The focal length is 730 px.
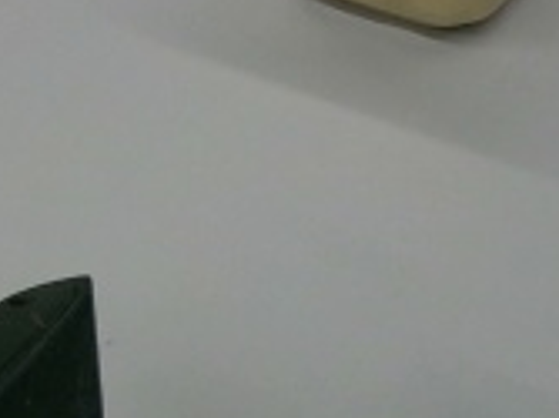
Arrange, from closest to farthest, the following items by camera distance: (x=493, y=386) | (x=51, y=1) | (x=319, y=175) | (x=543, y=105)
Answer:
(x=493, y=386), (x=319, y=175), (x=543, y=105), (x=51, y=1)

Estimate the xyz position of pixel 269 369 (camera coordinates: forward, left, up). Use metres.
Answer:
(0.172, 0.002, -0.039)

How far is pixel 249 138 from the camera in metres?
0.232

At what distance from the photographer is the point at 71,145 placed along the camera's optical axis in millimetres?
231

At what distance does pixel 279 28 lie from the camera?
27.4 centimetres

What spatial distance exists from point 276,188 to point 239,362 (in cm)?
6.0

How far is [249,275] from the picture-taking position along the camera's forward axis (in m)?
0.192

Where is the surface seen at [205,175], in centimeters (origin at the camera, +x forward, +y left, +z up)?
(22.0, 2.2, 1.0)

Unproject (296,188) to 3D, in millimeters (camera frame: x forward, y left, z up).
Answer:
(215, -5, 6)

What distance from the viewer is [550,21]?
27.4cm

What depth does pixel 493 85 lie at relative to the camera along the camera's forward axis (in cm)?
24.8

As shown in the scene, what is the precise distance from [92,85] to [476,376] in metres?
0.161

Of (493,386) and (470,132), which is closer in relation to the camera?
(493,386)

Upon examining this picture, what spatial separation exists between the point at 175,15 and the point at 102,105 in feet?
0.190

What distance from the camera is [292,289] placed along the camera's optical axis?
18.9 cm

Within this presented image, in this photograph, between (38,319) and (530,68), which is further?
(530,68)

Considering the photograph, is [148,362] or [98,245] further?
[98,245]

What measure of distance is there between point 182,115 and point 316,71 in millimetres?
49

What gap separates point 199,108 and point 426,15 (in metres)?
0.087

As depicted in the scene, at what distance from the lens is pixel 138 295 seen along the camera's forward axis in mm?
189

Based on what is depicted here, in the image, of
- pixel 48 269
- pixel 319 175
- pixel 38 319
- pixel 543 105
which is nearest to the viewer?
pixel 38 319

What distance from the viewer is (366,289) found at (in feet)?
0.618

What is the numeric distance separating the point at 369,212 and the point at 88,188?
0.083 metres
